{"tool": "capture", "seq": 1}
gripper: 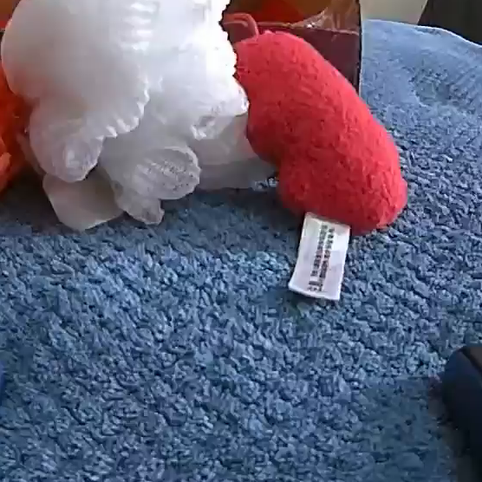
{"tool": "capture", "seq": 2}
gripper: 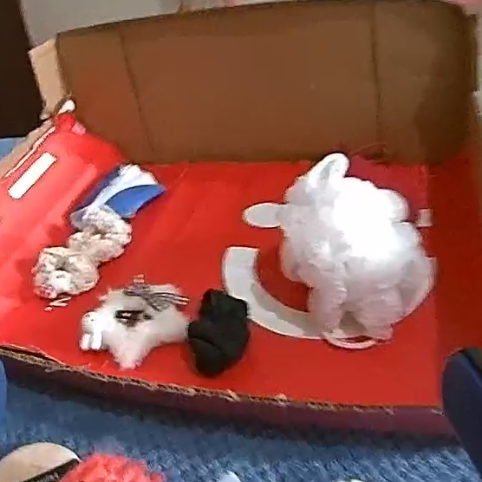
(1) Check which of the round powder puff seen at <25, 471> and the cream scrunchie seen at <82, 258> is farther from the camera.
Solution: the cream scrunchie
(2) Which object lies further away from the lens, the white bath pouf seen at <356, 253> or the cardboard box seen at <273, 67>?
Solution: the cardboard box
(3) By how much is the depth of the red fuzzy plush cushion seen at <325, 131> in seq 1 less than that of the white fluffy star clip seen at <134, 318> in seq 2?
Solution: 5.9 inches
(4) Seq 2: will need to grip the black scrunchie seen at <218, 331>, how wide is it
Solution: ~1.3 inches
